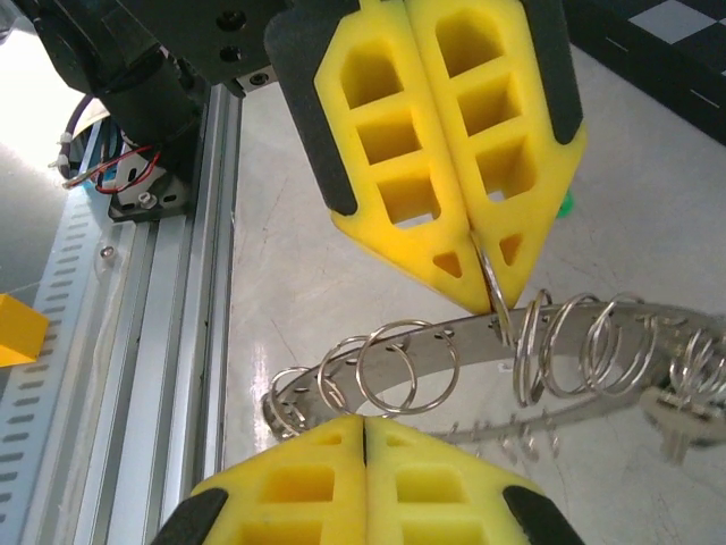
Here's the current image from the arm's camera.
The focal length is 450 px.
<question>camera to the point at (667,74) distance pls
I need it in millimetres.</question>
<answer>313 millimetres</answer>
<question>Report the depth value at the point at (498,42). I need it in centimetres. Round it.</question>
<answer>8 centimetres</answer>
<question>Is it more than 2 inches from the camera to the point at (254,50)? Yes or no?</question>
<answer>Yes</answer>
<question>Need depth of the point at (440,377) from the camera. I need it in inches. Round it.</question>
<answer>10 inches</answer>
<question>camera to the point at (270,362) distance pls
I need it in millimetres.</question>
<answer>271 millimetres</answer>
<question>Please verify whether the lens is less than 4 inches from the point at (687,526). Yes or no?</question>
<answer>No</answer>
